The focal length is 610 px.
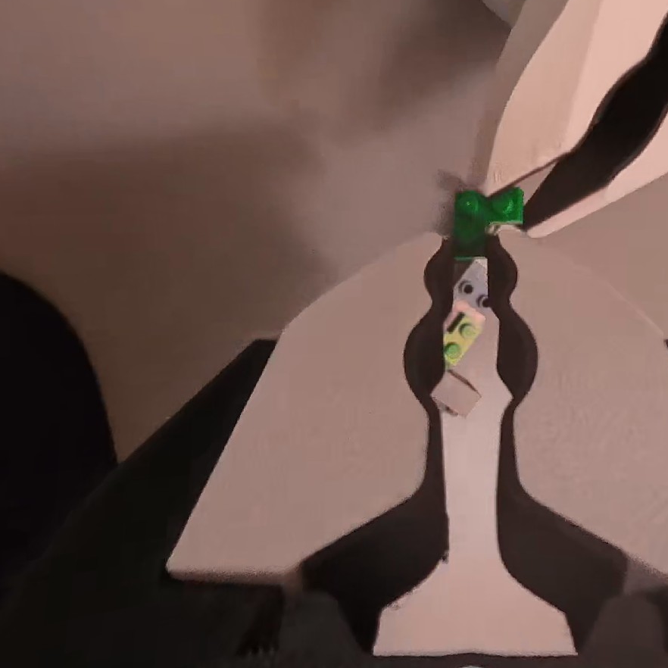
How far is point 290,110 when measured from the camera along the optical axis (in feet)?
0.668

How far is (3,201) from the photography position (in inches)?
7.81

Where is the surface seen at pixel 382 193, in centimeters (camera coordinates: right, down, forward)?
(1.9, -5.0, 21.1)

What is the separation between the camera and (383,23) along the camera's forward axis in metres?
0.203

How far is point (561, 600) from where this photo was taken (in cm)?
7.2

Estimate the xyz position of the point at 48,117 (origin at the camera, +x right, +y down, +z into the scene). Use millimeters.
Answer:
(-79, -65, 196)

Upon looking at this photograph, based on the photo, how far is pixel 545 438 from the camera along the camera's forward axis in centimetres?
7.5

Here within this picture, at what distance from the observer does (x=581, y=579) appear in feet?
0.218

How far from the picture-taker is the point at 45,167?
0.198m

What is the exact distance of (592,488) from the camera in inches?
2.70

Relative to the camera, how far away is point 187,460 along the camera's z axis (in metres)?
0.083
